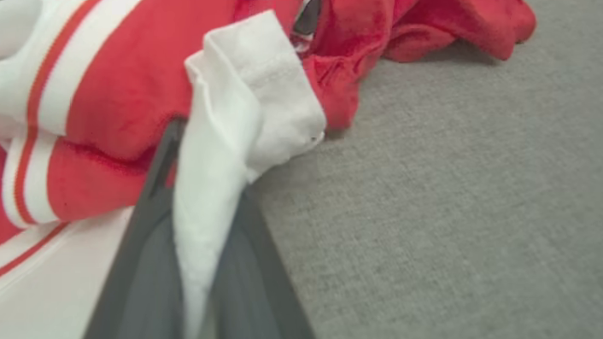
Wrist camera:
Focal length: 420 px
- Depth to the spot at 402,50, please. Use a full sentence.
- The distance from the camera to the spot at 402,50 is 218 mm.
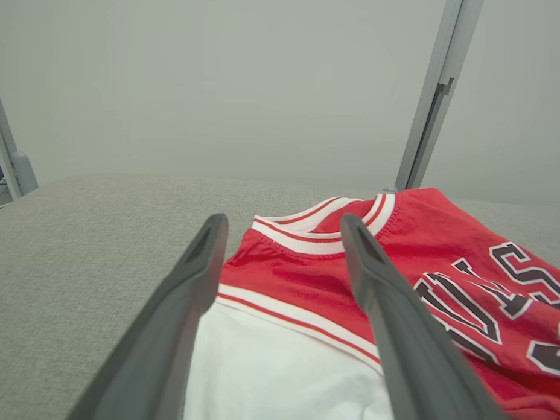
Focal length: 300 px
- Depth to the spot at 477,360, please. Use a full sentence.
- The distance from the camera to the spot at 477,360 is 178 mm.
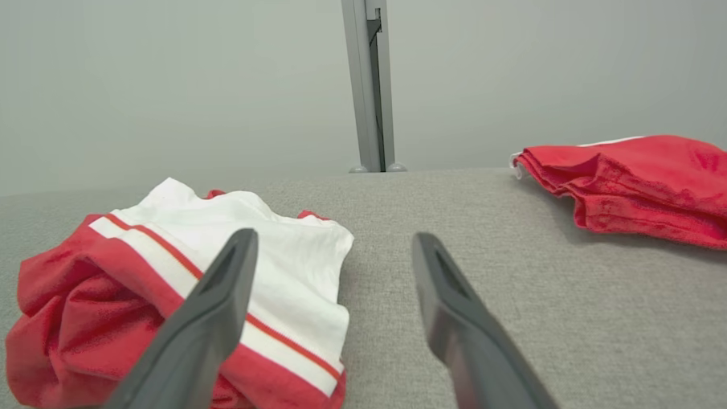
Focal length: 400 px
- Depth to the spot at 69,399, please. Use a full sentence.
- The distance from the camera to the spot at 69,399 is 171 mm.
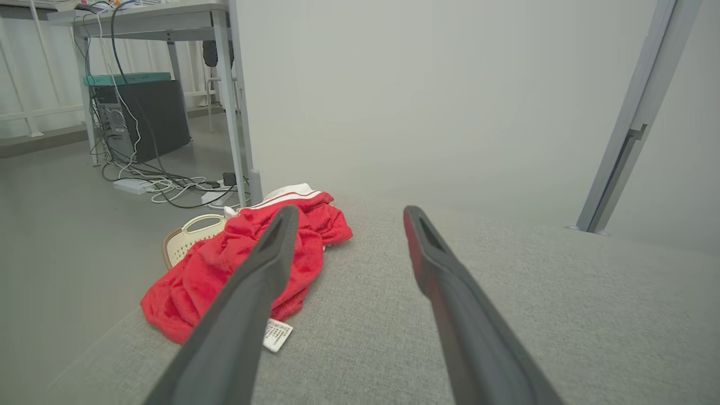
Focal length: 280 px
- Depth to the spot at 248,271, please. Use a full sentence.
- The distance from the camera to the spot at 248,271 is 73 mm.
